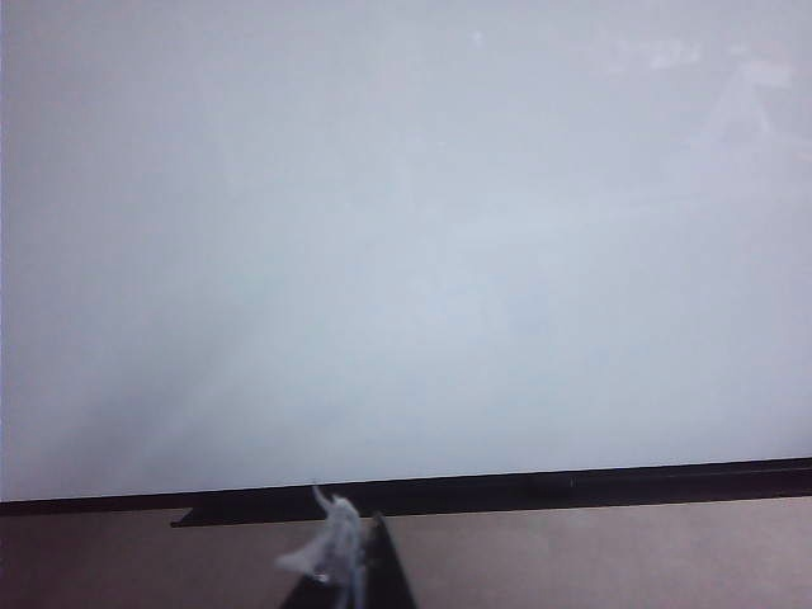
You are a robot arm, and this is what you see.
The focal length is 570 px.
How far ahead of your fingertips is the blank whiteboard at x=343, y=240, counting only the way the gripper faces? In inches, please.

12.6 inches

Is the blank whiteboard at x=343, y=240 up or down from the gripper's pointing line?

down

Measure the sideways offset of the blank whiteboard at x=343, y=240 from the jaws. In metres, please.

left by 0.047 metres

